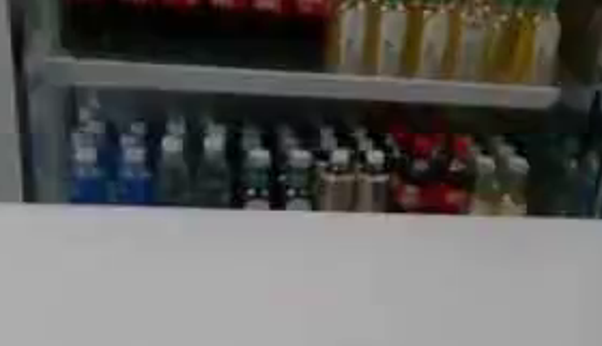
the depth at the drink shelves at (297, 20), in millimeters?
The camera is 1213 mm from the drink shelves at (297, 20).

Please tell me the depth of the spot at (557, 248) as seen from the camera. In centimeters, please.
Roughly 50.7 cm from the viewpoint.

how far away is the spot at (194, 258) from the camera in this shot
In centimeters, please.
44.7 cm, roughly.

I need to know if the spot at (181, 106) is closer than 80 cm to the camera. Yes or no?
No

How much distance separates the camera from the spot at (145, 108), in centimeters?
Around 138.6 cm.

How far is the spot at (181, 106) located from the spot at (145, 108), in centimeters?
About 6.9 cm, straight-line.

